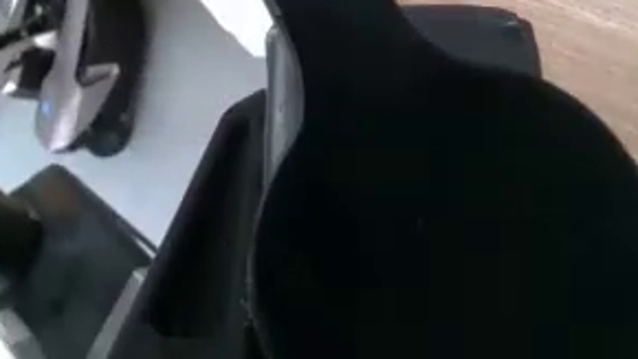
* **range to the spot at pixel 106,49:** 2.0 metres
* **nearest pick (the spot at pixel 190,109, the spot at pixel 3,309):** The spot at pixel 3,309
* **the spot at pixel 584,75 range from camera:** 0.4 metres
